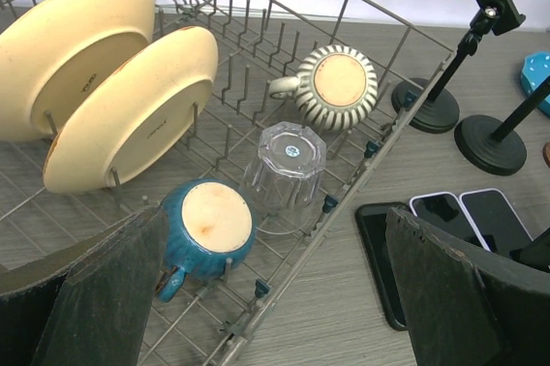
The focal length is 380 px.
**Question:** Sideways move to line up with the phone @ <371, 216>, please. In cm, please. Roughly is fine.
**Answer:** 11 centimeters to the right, more or less.

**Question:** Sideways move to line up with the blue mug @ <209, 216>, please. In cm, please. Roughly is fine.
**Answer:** 6 centimeters to the left, more or less.

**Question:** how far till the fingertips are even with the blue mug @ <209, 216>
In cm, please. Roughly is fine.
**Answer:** 8 centimeters forward.

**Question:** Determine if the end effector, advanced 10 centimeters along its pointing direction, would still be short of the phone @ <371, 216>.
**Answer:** yes

